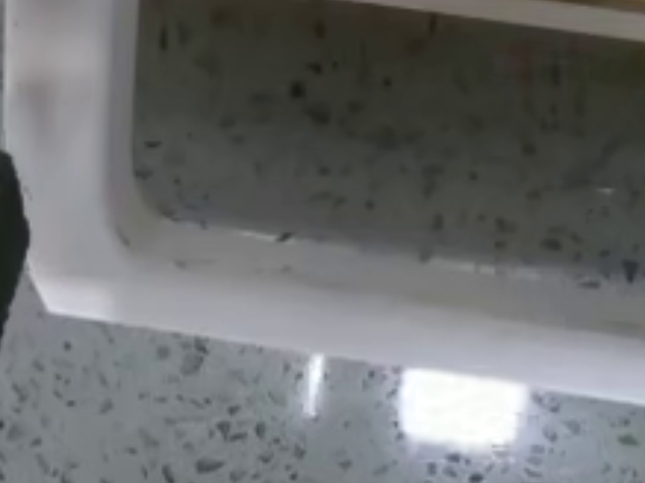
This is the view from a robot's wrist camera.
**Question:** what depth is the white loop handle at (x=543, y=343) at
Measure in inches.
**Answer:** 5.4 in.

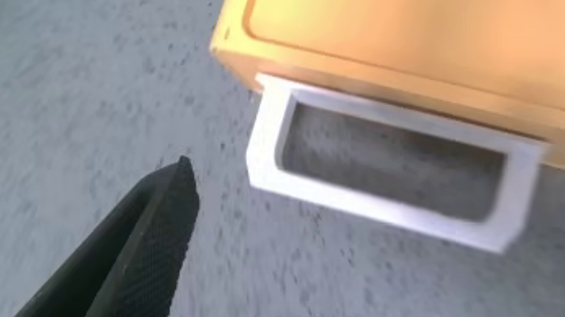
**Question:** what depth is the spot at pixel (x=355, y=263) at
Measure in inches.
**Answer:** 11.9 in.

